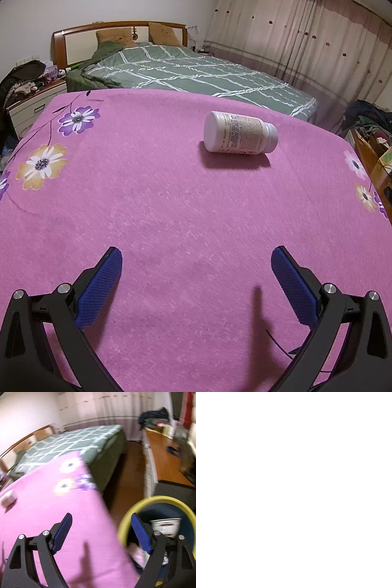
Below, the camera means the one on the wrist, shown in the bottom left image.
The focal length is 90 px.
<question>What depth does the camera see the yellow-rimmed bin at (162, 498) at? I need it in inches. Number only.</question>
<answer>8.0</answer>
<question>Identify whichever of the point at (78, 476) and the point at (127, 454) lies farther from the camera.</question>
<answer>point at (127, 454)</answer>
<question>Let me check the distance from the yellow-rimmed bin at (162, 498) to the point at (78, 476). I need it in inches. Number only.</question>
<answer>9.2</answer>
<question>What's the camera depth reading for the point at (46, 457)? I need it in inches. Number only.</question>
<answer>38.5</answer>
